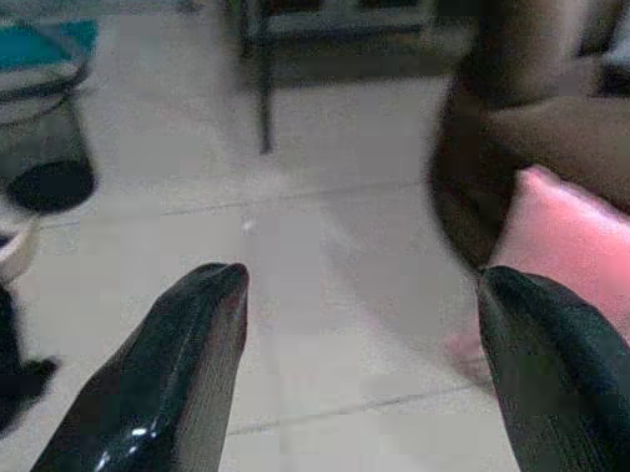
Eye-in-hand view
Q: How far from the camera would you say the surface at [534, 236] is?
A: Looks like 29.9 in.
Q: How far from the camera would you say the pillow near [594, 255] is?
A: Looks like 27.6 in.
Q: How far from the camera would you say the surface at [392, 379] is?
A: Looks like 35.1 in.
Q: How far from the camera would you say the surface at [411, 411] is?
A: Looks like 33.5 in.
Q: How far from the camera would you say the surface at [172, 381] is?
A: Looks like 2.5 in.
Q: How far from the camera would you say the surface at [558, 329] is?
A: Looks like 2.8 in.
